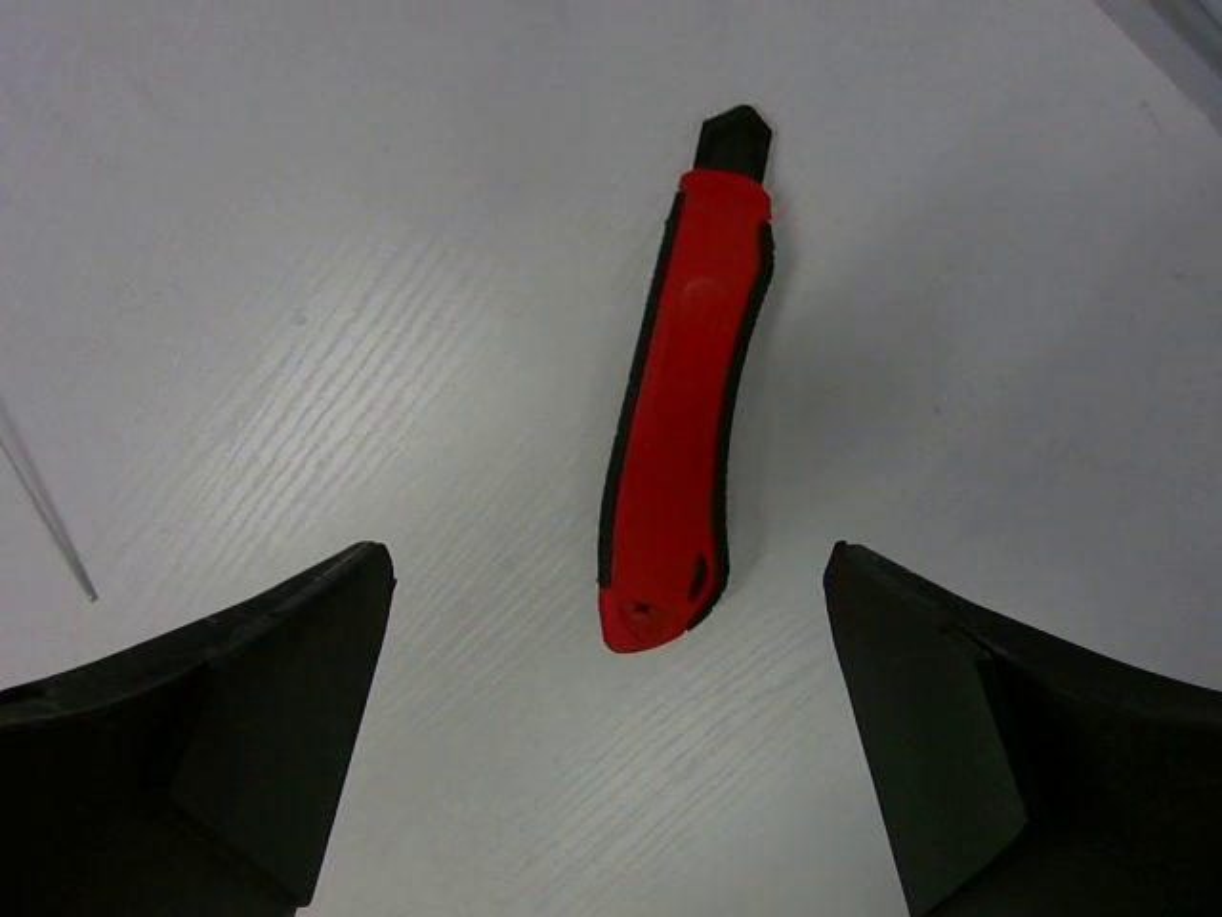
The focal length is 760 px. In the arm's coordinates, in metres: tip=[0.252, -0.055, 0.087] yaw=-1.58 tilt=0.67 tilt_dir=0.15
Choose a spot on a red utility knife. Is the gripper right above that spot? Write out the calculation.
Red utility knife: pixel (663, 553)
Going straight down, the gripper lands at: (637, 482)
Gap right in the picture: about 0.007 m
Gap up in the picture: about -0.021 m
Picture right, in the arm's axes = (cos(yaw), sin(yaw)) = (cos(-1.58), sin(-1.58)) = (-0.009, -1.000)
Picture up, in the arm's axes = (-sin(yaw), cos(yaw)) = (1.000, -0.009)
Move = gap right * picture right + gap up * picture up = 0.007 * (-0.009, -1.000) + (-0.021) * (1.000, -0.009) = (-0.021, -0.007) m
Goal = tip + move = (0.252, -0.055) + (-0.021, -0.007) = (0.231, -0.062) m
Distance to move = sqrt((-0.021)^2 + (-0.007)^2) = 0.022 m
Lined up (within 0.02 m)? 0.022 >= 0.02, so no
